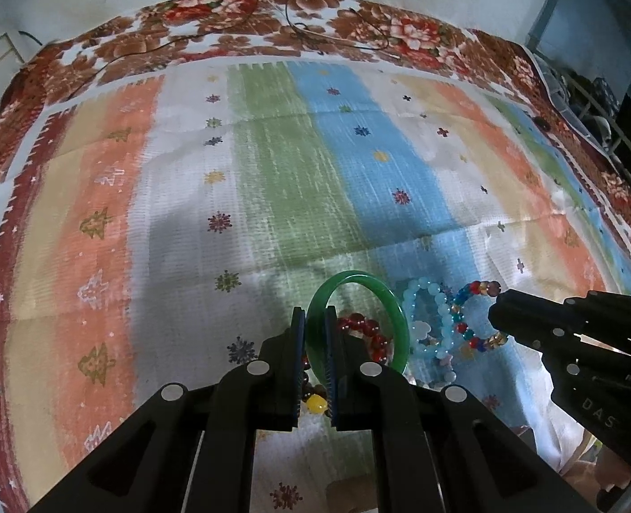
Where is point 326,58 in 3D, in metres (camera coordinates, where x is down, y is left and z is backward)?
(-0.403, -0.024, -0.457)

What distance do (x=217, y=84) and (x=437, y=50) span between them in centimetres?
69.7

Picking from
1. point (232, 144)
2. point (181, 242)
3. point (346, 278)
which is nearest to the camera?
point (346, 278)

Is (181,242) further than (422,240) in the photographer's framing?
No

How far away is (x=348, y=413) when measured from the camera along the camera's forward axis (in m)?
0.07

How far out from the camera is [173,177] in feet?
0.84

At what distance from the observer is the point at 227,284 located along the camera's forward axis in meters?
0.21

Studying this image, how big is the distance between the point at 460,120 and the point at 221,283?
1.609 ft

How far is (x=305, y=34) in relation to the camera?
0.52m

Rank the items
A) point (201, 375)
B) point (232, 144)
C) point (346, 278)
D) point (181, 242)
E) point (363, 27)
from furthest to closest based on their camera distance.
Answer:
point (363, 27), point (232, 144), point (181, 242), point (201, 375), point (346, 278)

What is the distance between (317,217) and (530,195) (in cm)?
37.9

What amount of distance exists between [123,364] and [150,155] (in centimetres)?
23.1

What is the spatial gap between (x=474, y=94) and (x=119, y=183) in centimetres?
76.0

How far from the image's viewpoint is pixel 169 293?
0.20 m

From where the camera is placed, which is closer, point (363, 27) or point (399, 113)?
point (399, 113)

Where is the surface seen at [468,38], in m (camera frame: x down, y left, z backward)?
(-0.753, -0.539, -0.622)

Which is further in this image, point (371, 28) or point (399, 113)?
point (371, 28)

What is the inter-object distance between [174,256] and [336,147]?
8.67 inches

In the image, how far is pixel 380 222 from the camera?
0.27 metres

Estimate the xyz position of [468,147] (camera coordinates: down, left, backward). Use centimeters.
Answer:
(-17.4, -24.9, -37.2)

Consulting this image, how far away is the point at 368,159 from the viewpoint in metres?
0.31

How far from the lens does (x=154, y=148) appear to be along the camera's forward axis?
273mm

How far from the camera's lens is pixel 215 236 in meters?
0.23
